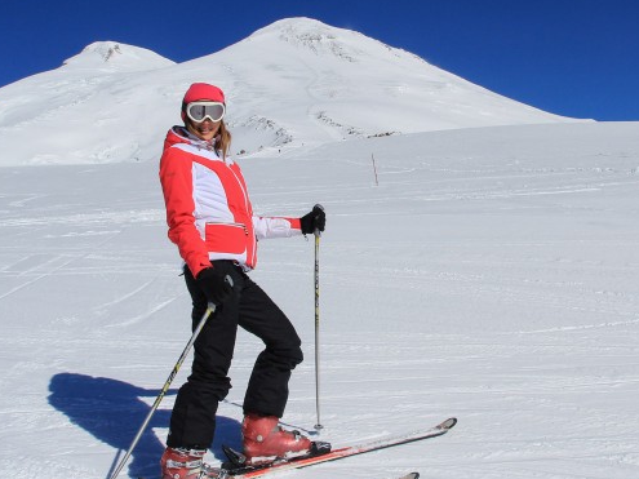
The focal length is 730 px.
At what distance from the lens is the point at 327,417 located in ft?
14.1

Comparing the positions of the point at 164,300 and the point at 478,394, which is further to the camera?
the point at 164,300

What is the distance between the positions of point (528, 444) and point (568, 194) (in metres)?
11.1

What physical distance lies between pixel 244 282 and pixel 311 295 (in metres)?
4.09

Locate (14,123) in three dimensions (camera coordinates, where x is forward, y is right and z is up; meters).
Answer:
(77.13, -32.03, 12.26)

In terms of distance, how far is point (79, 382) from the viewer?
515 centimetres

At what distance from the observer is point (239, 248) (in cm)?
347

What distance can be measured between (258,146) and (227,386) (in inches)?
2304

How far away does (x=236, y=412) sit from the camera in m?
4.68

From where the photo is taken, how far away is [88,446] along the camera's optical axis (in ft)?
13.2

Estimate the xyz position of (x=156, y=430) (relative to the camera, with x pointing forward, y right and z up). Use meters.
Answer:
(4.32, -0.93, -1.09)

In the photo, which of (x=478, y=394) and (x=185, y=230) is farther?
(x=478, y=394)

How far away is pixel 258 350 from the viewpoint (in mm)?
5815

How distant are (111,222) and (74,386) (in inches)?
354

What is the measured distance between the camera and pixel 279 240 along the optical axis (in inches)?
439

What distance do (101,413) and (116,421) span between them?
17cm

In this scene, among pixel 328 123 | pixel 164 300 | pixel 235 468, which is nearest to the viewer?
pixel 235 468

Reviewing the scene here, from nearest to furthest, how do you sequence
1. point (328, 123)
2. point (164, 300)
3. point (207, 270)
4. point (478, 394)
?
1. point (207, 270)
2. point (478, 394)
3. point (164, 300)
4. point (328, 123)

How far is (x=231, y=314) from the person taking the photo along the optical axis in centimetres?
344

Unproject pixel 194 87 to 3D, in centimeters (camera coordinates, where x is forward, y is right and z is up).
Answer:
(343, -59, 72)

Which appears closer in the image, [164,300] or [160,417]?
[160,417]

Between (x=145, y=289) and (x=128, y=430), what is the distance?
3922mm

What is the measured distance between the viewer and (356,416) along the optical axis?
4.28 metres
